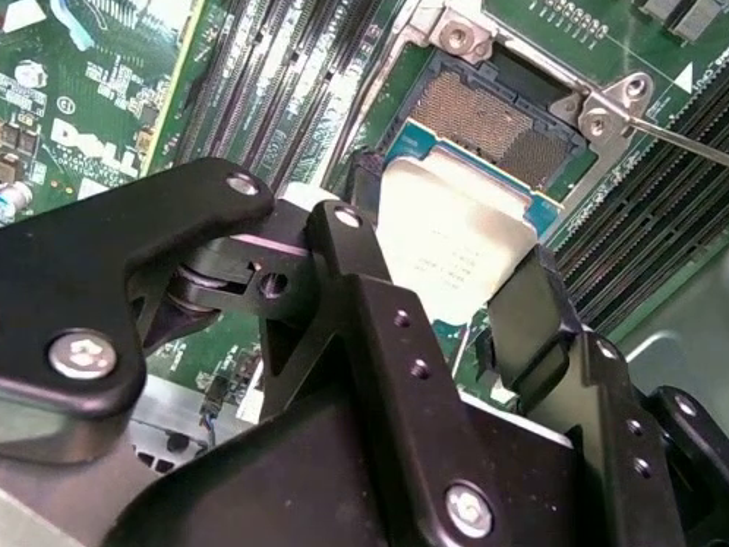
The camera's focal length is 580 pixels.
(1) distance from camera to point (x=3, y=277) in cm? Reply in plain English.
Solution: Approximately 6.7cm.
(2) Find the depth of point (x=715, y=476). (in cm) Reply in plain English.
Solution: Its depth is about 9.7cm.
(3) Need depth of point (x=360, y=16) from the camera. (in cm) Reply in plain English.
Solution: That's 15.0cm.
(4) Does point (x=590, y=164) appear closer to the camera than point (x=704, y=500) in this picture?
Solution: No.
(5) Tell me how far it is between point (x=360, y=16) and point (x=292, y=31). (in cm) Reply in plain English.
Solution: About 1.9cm.
